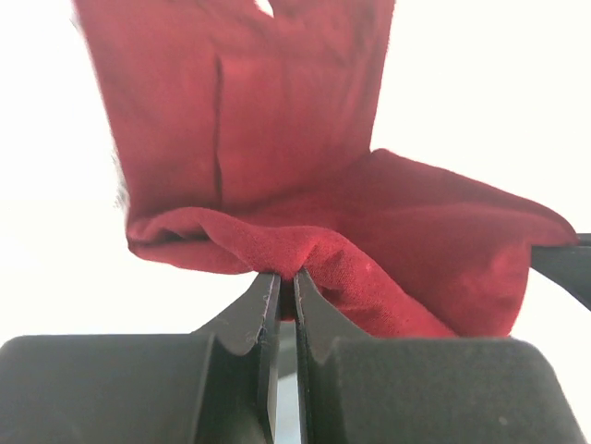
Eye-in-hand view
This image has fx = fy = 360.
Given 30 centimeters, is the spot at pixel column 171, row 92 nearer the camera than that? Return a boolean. True
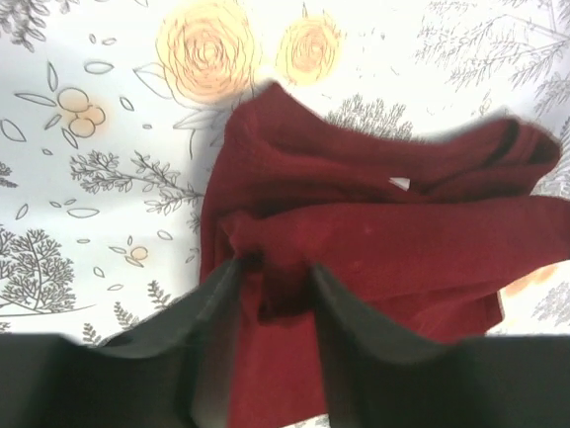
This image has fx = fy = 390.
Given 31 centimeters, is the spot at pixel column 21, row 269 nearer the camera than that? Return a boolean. True
